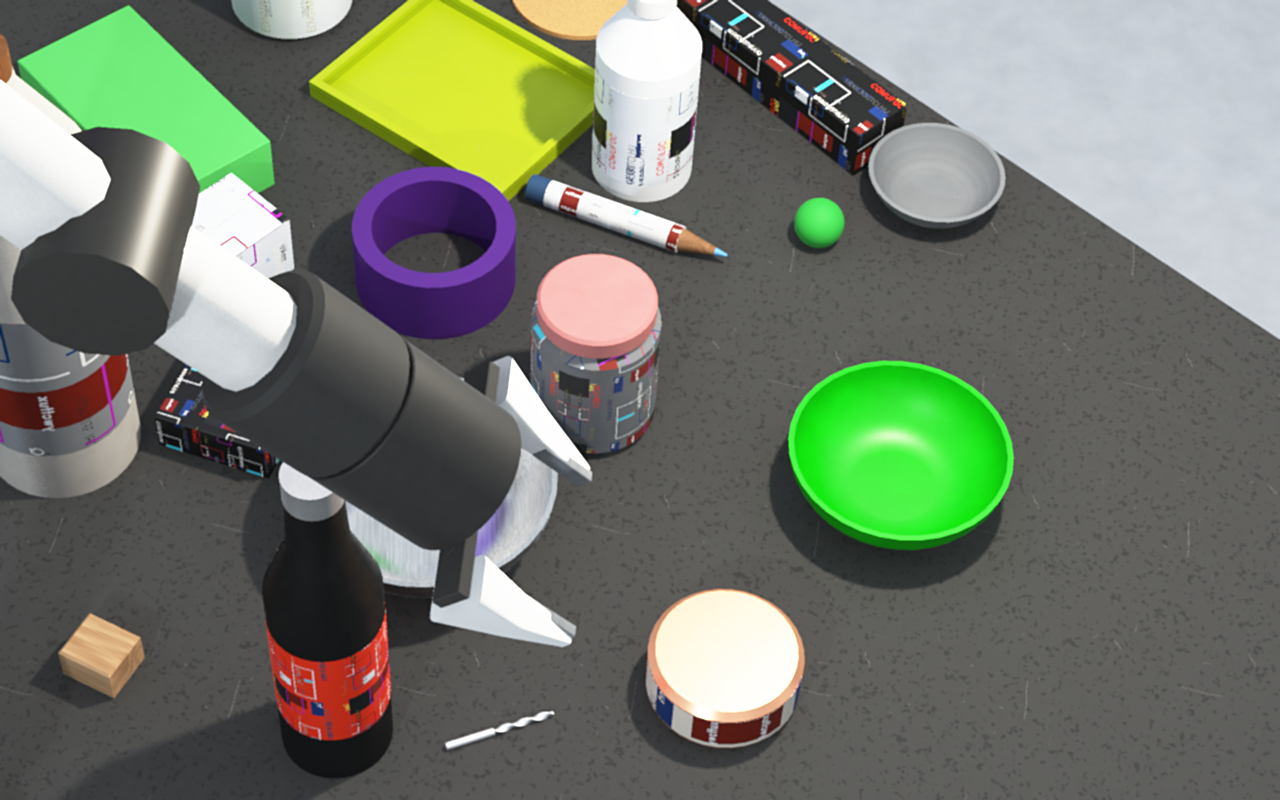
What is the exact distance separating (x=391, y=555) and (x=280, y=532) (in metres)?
0.067

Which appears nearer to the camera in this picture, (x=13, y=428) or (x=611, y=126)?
(x=13, y=428)

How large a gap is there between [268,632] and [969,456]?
444mm

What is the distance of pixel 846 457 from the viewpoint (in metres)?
1.466

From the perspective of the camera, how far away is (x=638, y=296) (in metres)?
1.406

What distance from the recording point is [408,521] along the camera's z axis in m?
0.928

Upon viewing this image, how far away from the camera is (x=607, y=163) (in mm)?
1578

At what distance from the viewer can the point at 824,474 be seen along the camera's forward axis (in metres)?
1.453

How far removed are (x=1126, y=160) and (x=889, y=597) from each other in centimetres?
159.8

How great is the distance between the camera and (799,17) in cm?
302.8

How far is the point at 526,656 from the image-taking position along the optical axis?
1376 millimetres

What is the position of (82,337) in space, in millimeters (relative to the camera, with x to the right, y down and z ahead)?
(-190, -21, 845)

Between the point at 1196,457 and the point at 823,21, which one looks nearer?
the point at 1196,457

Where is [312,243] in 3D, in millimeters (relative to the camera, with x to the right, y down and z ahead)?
(-205, -98, 1558)

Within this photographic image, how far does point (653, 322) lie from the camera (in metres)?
1.404

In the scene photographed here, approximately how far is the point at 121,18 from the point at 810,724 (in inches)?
25.98

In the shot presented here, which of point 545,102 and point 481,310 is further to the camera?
point 545,102
